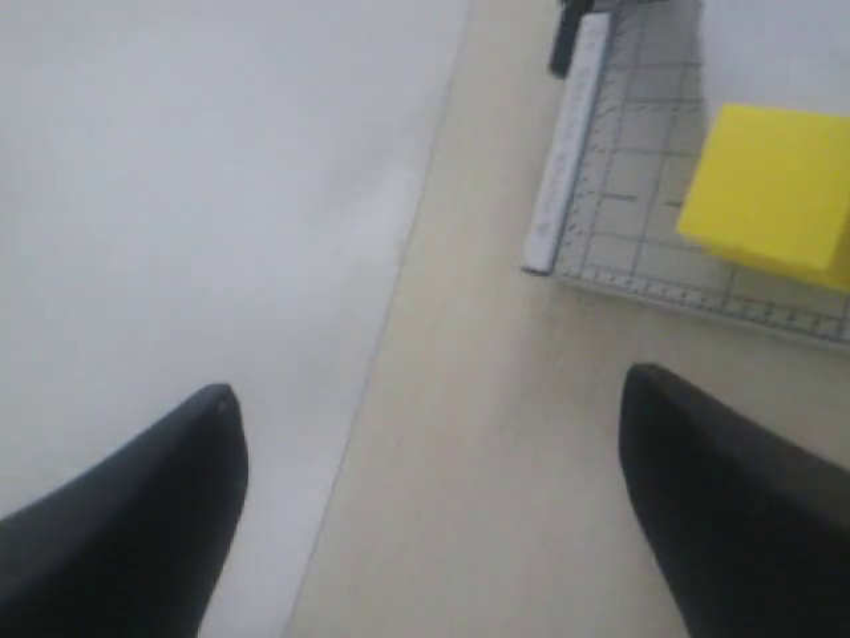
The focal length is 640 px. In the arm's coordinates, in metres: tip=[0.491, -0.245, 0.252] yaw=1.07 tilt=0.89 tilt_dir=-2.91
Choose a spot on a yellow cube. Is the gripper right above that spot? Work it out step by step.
Yellow cube: pixel (768, 198)
Spot straight below the gripper: (750, 462)
Offset right in the image ≈ 0.039 m
Offset up in the image ≈ 0.102 m
Image right, in the arm's axes = (cos(yaw), sin(yaw)) = (cos(1.07), sin(1.07)) = (0.480, 0.877)
Image up, in the arm's axes = (-sin(yaw), cos(yaw)) = (-0.877, 0.480)
Move = offset right × image right + offset up × image up = 0.039 × (0.480, 0.877) + 0.102 × (-0.877, 0.480) = (-0.071, 0.083) m
New position = tip + move = (0.491, -0.245) + (-0.071, 0.083) = (0.420, -0.162) m
Length of the move = √((-0.071)² + 0.083²) = 0.109 m
Lined up (within 0.02 m)? 0.109 ≥ 0.02, so no
